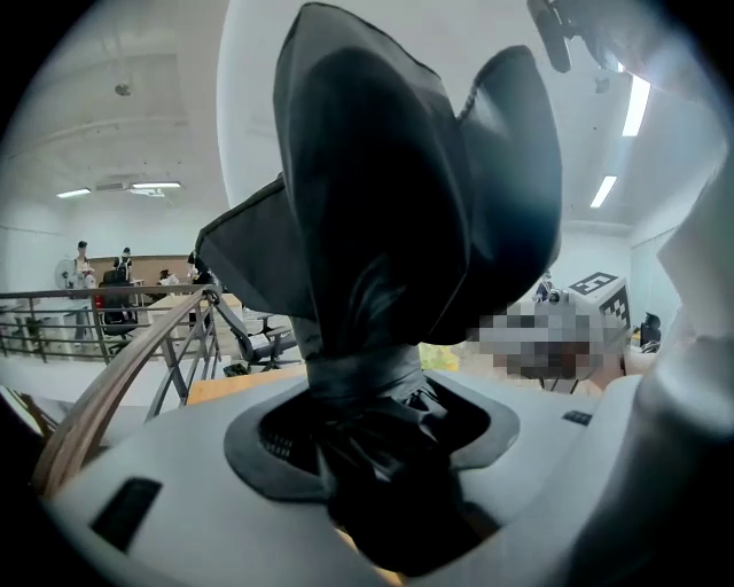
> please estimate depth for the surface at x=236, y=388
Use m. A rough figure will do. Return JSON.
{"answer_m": 0.57}
